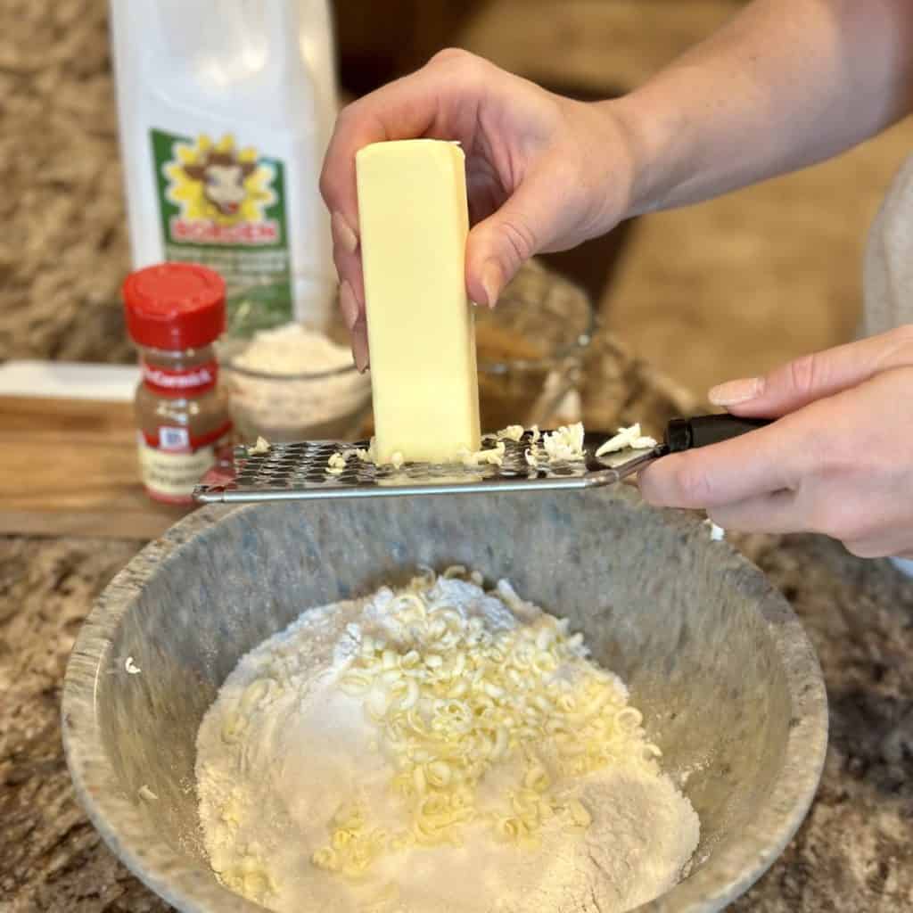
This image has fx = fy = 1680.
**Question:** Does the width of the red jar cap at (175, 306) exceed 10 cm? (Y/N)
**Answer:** N

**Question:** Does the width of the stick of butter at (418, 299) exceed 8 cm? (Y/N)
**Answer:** N

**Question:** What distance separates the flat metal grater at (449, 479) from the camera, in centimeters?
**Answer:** roughly 58.5 cm

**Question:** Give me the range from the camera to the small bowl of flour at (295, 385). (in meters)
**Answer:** roughly 0.776 m

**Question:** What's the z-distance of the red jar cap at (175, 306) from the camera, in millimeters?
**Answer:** roughly 704 mm

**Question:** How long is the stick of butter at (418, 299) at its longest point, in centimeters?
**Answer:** roughly 11.5 cm

